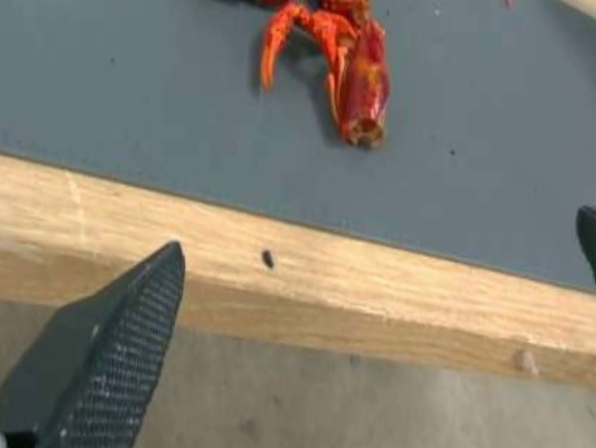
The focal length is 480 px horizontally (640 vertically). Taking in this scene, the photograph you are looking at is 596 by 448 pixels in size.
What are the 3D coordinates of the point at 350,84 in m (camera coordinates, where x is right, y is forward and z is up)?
(0.024, 0.212, 0.048)

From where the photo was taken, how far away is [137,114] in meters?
0.18

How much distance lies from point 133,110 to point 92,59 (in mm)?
25

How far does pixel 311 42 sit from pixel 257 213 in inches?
4.37

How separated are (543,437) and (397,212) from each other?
1290mm

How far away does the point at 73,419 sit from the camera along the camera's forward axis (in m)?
0.08

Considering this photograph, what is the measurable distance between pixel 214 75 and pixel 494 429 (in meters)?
1.20

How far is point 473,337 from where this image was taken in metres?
0.18

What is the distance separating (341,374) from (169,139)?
3.199 feet

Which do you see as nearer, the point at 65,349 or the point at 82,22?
the point at 65,349

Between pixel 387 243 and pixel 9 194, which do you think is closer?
pixel 9 194

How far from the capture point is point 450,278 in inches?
7.59

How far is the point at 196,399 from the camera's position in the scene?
95.3 cm

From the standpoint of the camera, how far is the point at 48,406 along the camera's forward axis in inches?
2.92

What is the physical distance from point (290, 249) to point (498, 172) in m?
0.14

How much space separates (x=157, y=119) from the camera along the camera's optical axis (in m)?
0.18

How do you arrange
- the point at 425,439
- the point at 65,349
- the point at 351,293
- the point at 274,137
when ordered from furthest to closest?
1. the point at 425,439
2. the point at 274,137
3. the point at 351,293
4. the point at 65,349

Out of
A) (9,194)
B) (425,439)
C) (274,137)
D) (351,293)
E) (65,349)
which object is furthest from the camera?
(425,439)

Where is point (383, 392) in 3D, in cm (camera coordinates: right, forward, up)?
(20.5, 112.0, -29.8)

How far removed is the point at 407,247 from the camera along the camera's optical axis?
19.3 cm

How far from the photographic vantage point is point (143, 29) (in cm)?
21.1

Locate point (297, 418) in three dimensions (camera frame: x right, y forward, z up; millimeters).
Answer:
(1, 1002, -303)
